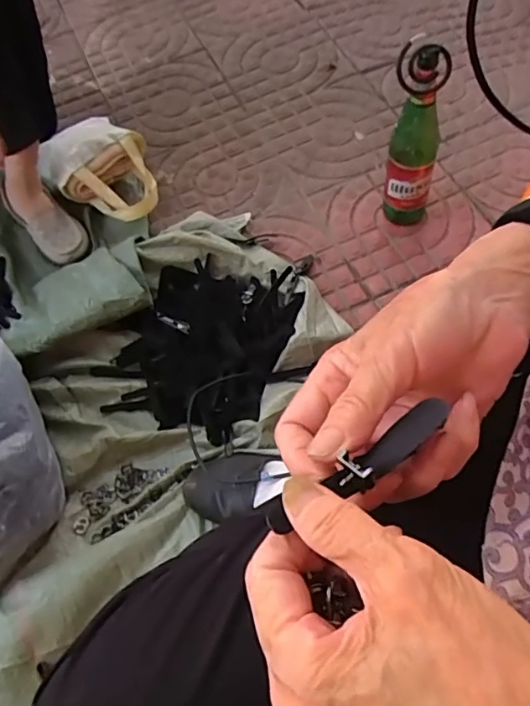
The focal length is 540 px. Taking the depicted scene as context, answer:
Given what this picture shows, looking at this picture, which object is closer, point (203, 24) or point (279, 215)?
point (279, 215)

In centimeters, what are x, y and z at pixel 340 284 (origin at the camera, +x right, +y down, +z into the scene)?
(11.9, -10.9, 85.8)

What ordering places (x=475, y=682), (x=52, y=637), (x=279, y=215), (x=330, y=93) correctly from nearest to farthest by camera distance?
(x=475, y=682) < (x=52, y=637) < (x=279, y=215) < (x=330, y=93)

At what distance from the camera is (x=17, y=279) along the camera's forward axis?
33.77 inches

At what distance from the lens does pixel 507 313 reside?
0.257m

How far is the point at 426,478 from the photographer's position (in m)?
0.236

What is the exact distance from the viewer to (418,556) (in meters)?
0.170

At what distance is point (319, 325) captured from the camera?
2.612ft

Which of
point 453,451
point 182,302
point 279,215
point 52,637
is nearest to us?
point 453,451

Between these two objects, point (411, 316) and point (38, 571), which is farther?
point (38, 571)

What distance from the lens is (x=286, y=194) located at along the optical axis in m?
0.954

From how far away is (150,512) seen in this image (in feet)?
2.265

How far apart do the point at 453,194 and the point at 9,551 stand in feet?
2.785

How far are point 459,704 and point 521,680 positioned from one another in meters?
0.018

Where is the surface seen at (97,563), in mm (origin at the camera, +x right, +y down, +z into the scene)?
(-200, 251, 644)

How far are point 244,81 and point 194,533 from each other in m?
0.880

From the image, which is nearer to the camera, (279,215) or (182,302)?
(182,302)

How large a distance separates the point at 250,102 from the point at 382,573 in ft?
3.487

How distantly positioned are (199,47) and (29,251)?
23.45 inches

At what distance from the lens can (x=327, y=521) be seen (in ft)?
0.628

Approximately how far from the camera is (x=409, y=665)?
0.159m

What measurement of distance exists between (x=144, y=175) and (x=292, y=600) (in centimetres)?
84.9

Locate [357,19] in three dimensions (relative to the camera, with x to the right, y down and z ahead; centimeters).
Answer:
(20.0, -72.1, 116.6)
